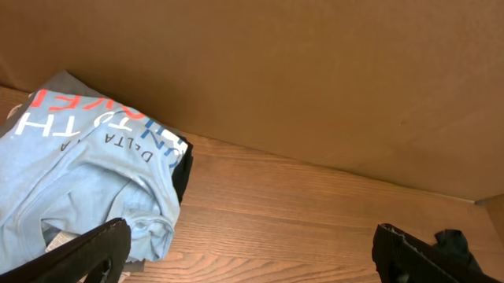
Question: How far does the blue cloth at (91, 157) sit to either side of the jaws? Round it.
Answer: Around 20 centimeters to the left.

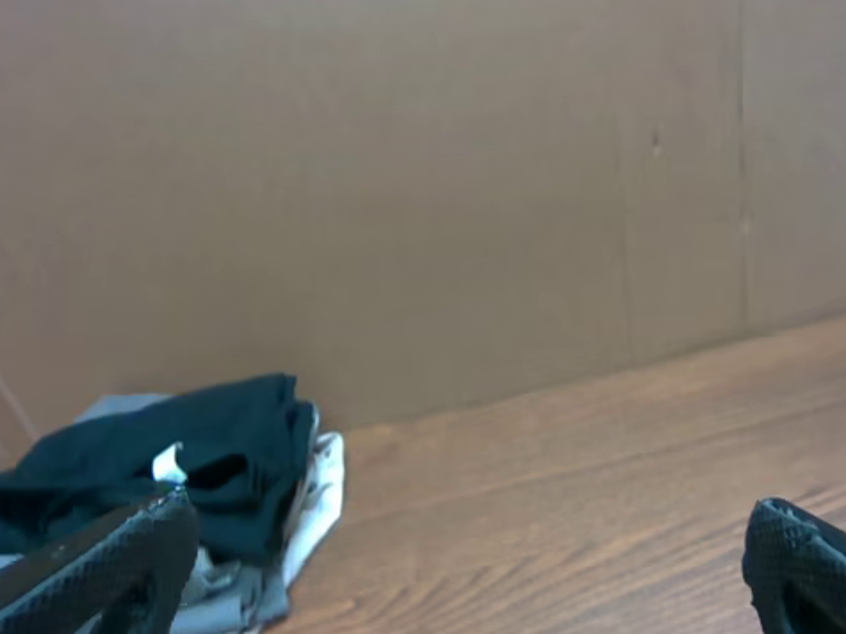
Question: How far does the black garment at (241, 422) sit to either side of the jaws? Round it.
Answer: Around 20 centimeters to the left.

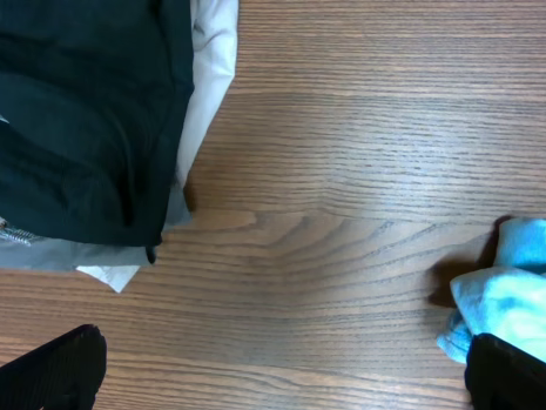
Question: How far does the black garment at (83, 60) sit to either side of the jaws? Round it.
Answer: Around 10 centimeters to the left.

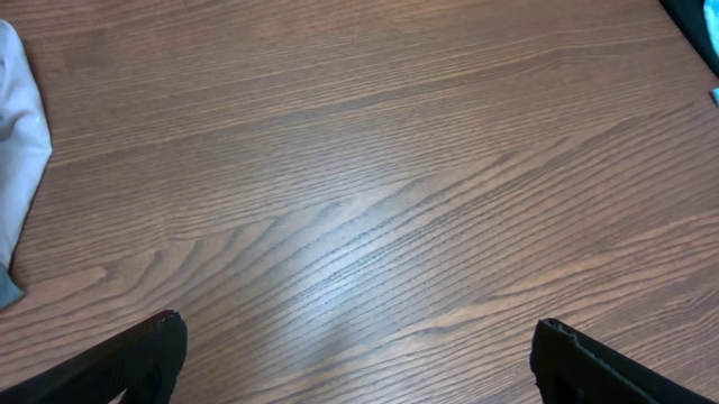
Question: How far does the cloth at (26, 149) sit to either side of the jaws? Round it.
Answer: Around 25 centimeters to the left.

